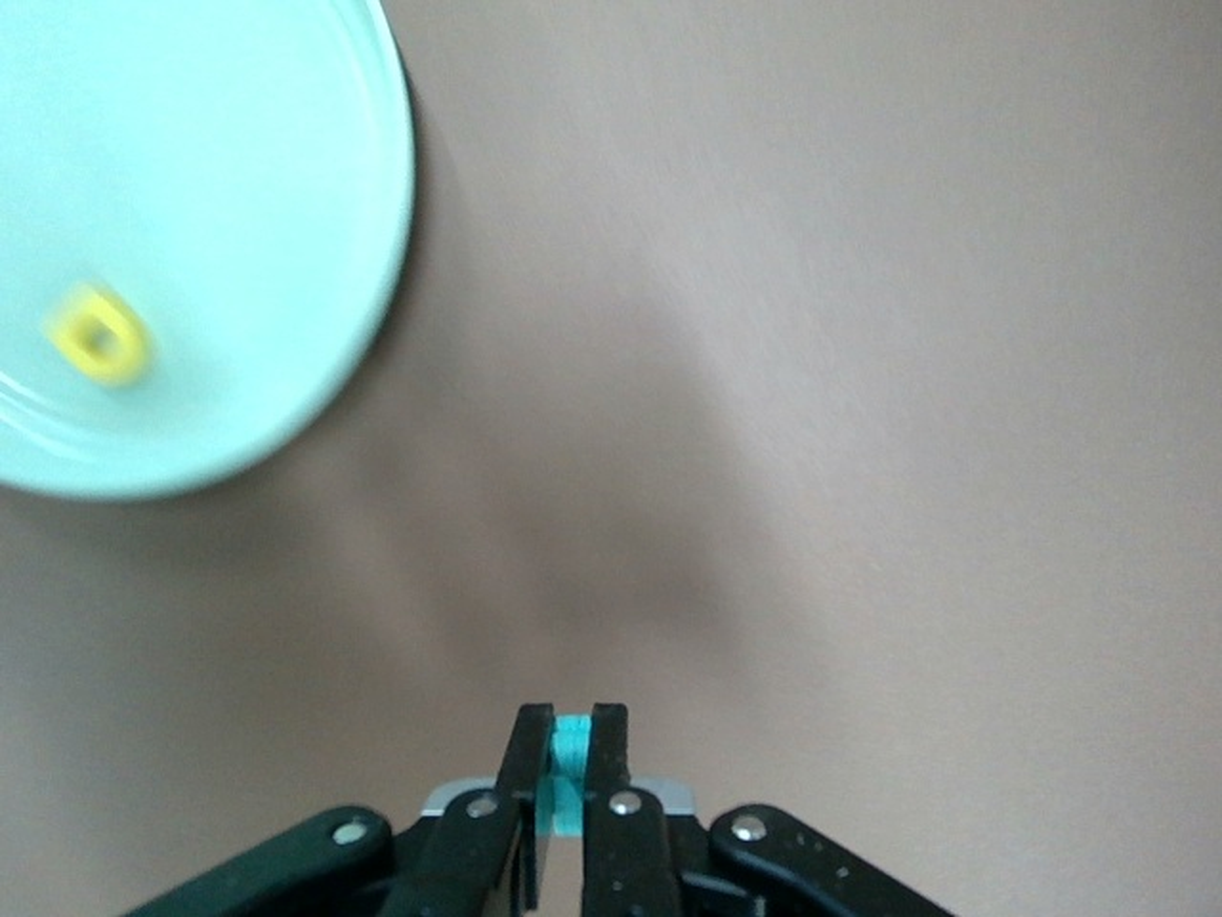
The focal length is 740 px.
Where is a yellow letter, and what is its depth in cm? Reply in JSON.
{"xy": [98, 341], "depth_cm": 23.0}
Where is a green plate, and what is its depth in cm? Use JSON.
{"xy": [363, 289], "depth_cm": 21.0}
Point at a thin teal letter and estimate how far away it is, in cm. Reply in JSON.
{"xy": [568, 788], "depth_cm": 14.6}
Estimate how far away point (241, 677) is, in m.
0.254
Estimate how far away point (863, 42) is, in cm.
21.4
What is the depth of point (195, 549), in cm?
24.7
